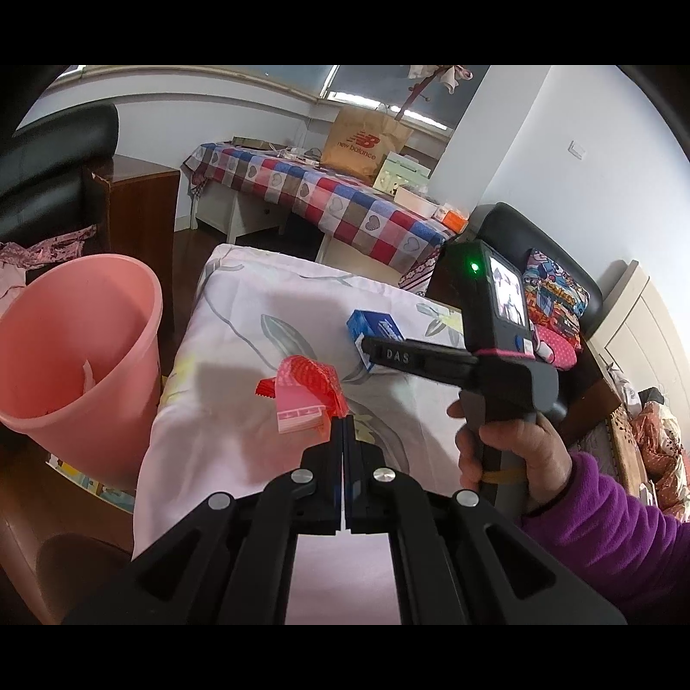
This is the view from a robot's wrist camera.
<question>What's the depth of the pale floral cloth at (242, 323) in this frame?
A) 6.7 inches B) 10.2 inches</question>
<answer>B) 10.2 inches</answer>
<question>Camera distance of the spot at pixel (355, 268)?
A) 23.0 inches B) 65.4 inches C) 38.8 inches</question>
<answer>C) 38.8 inches</answer>
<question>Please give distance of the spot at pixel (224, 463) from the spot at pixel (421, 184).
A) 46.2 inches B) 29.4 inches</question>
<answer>A) 46.2 inches</answer>
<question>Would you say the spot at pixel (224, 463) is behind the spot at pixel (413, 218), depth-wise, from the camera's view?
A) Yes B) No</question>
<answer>B) No</answer>
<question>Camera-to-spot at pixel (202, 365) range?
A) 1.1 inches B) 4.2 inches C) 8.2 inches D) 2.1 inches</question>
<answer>C) 8.2 inches</answer>
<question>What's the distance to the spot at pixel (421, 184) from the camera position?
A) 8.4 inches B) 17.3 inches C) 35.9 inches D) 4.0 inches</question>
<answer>C) 35.9 inches</answer>
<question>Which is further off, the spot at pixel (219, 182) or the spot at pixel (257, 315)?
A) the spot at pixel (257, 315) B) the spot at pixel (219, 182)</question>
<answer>B) the spot at pixel (219, 182)</answer>
